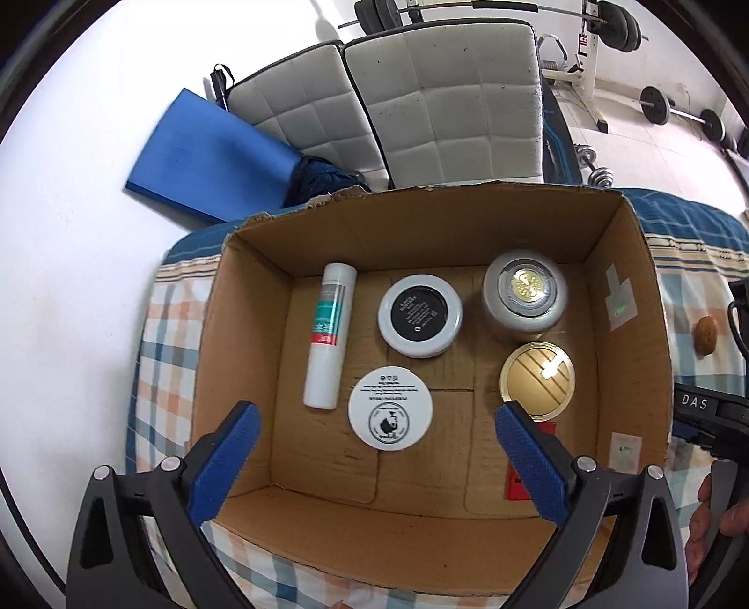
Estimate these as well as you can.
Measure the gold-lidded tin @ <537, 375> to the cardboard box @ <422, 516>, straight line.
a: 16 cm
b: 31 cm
a
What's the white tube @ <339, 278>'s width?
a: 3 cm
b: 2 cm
a
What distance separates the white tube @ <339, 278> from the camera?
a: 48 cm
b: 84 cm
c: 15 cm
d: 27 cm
d
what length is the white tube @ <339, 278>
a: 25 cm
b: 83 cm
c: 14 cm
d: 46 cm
c
